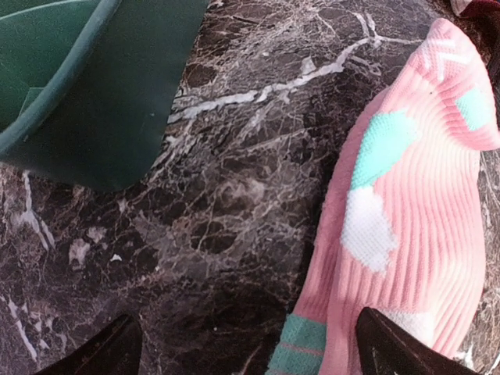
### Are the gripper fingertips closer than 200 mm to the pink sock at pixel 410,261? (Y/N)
Y

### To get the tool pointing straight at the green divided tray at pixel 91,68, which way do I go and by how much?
left by 34 mm and up by 91 mm

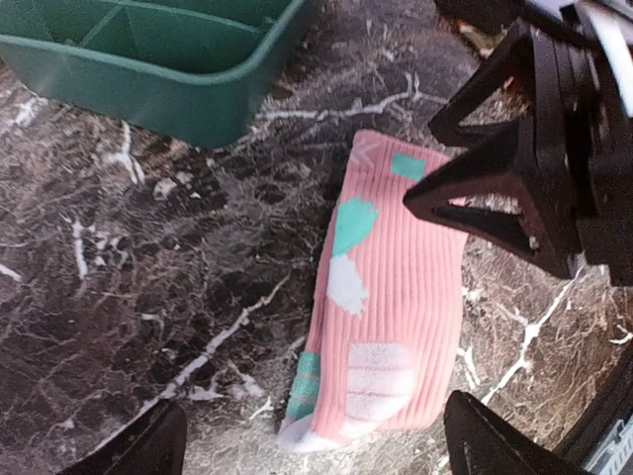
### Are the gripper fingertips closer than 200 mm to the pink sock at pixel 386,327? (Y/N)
Y

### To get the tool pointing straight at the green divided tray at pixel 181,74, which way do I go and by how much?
left by 61 mm and up by 101 mm

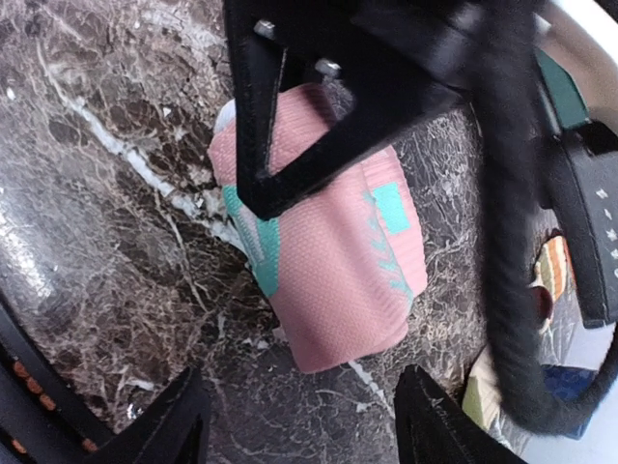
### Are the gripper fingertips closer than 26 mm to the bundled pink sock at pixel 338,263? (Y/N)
N

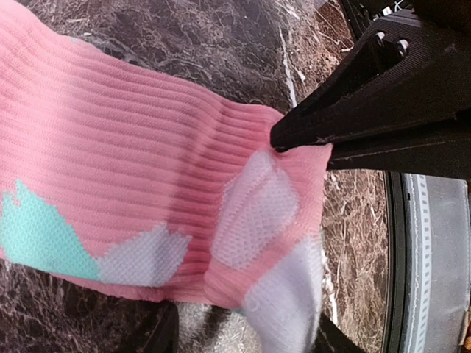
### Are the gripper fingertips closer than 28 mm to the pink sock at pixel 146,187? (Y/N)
N

